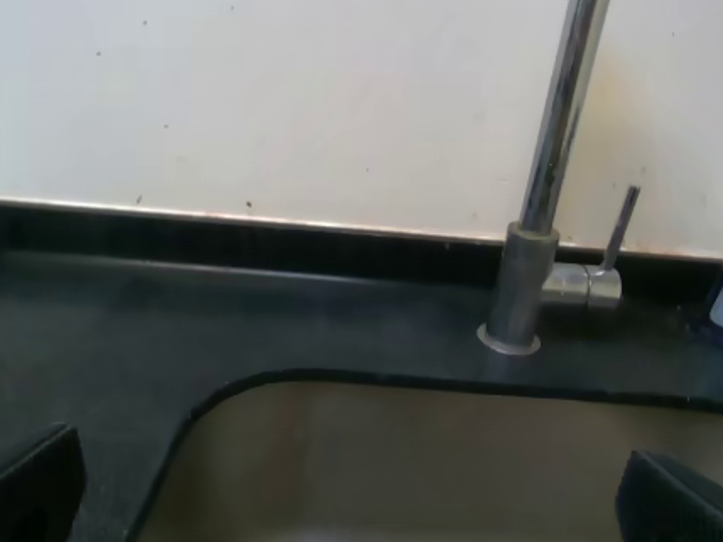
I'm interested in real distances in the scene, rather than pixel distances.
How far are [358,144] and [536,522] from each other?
0.325m

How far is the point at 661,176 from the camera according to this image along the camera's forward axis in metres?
0.469

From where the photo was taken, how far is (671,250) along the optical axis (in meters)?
0.496

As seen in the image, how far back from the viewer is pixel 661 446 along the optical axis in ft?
1.273

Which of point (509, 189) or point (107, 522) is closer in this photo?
point (107, 522)

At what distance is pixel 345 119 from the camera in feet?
1.468

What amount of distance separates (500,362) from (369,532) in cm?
16.1

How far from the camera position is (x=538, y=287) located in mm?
388

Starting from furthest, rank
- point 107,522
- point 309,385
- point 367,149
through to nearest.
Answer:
point 367,149, point 309,385, point 107,522

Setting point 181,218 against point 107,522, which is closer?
point 107,522

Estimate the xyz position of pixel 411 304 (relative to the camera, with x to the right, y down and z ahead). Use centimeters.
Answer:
(4.1, 2.8, 45.6)

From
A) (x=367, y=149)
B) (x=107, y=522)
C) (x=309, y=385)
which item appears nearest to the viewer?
(x=107, y=522)

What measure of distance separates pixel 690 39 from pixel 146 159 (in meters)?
0.442

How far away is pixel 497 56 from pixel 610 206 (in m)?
0.164

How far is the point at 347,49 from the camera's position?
1.396ft

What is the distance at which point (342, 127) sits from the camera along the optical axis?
45.0 cm

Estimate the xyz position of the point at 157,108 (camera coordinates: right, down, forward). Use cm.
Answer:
(-16.5, -13.1, 44.4)

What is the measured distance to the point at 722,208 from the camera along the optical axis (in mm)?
481

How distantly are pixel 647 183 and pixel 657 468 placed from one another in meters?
0.443

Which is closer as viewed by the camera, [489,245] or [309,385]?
[309,385]

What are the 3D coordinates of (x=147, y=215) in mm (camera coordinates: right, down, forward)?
(-184, -48, 471)

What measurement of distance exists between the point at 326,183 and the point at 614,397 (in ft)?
0.896

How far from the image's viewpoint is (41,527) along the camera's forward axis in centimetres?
8.3
